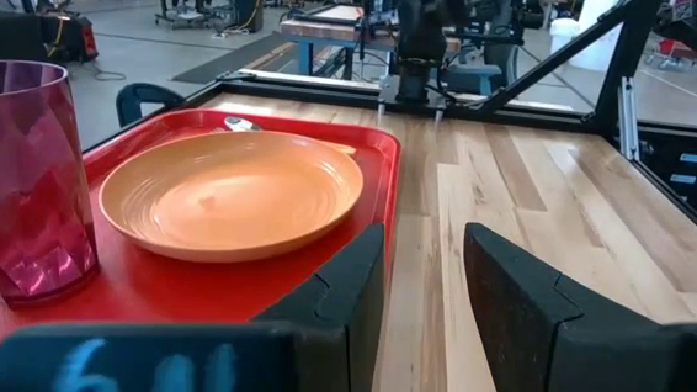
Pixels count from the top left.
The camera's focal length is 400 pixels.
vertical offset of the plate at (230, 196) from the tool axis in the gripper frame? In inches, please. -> down by 4.6 in
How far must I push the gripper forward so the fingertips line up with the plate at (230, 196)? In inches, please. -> 11.9 in
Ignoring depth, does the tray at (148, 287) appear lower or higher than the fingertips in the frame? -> lower
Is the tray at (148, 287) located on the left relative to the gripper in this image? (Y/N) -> Y
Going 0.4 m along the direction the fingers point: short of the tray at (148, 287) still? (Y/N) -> N
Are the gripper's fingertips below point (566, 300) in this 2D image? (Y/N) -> N
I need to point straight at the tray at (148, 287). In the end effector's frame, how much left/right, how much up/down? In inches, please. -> left by 8.0 in, down by 5.3 in
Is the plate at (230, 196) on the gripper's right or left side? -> left
